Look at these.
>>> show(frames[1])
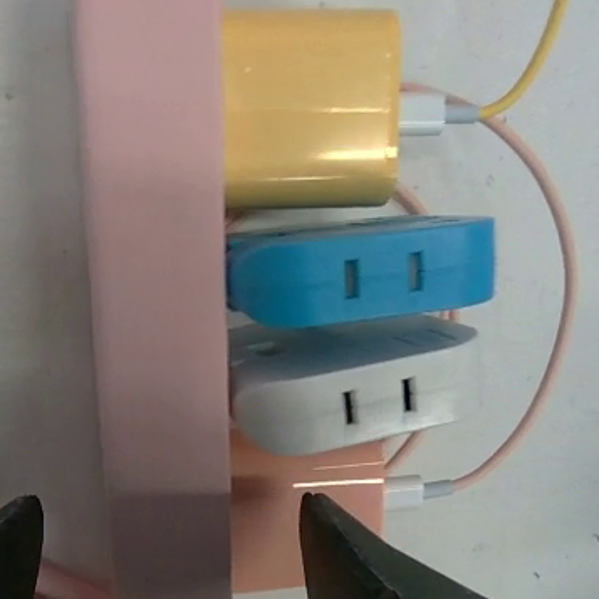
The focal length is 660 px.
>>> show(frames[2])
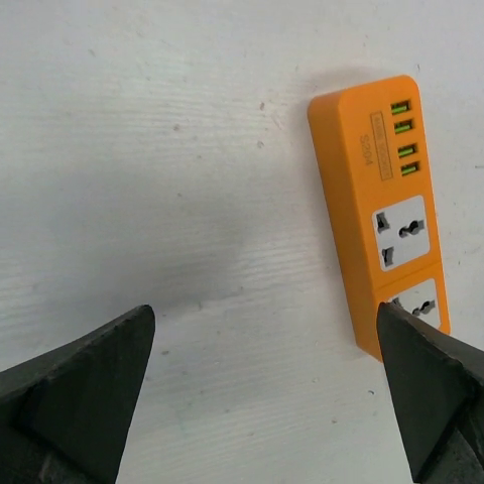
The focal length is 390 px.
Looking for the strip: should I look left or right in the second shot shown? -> Right.
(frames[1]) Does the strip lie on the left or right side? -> Left.
